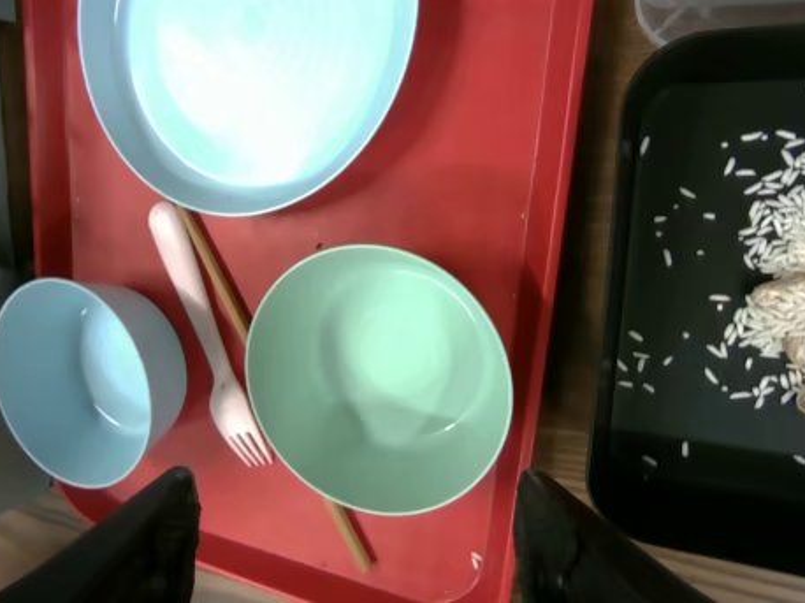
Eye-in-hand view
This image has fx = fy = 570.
the green bowl seen at <378, 363> lateral side: right
EE vertical move in image to aim at the black tray seen at <730, 503>: down
vertical aim offset for the red tray seen at <452, 190>, gripper frame: up 0.2 cm
required lateral move for the red tray seen at <452, 190>: right
camera depth of the green bowl seen at <378, 363>: 28.7 cm
gripper advance to level with the red tray seen at <452, 190>: 18.5 cm
